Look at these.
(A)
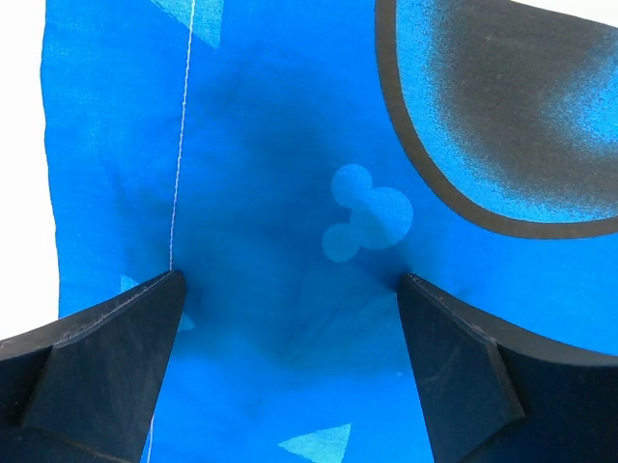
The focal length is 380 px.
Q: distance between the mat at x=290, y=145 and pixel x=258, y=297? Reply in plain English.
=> 6.0 cm
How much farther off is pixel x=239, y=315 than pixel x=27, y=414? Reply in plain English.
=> Close to 8.6 cm.
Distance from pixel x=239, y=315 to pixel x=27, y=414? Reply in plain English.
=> Roughly 8.9 cm in a straight line.
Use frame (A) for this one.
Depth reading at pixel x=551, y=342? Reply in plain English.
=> That's 7.9 cm.
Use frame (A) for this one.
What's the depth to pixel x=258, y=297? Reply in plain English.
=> I'd say 14.9 cm.
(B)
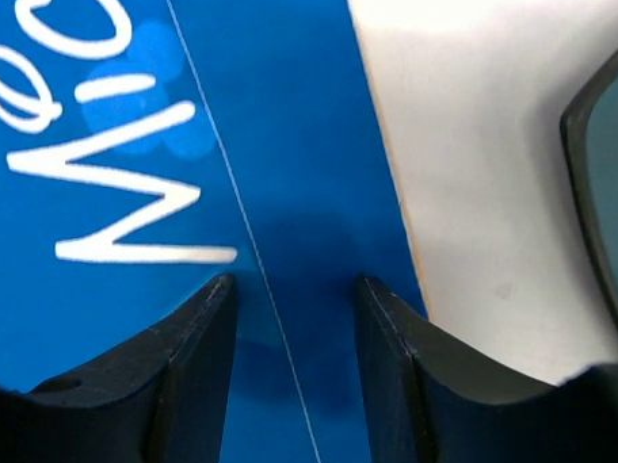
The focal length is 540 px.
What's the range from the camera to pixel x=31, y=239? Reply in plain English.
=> Depth: 14.8 cm.
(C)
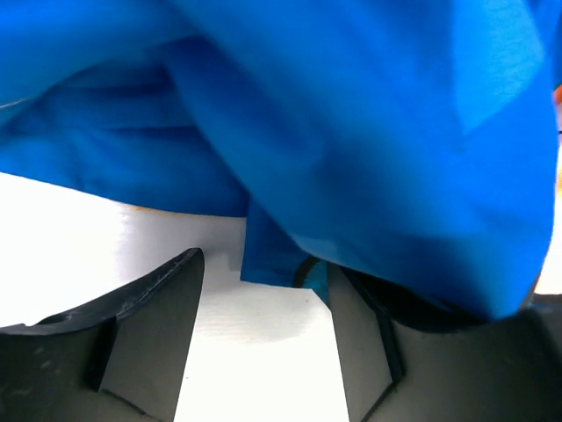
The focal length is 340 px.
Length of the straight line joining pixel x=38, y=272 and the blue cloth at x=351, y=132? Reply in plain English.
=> Around 12.9 cm, point to point.
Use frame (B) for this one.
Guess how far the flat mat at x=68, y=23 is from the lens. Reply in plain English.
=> The depth is 13.6 cm.
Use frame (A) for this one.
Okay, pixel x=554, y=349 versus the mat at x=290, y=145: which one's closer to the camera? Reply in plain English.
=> I'd say pixel x=554, y=349.
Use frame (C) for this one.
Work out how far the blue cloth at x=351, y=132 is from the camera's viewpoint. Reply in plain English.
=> Maybe 7.3 cm.
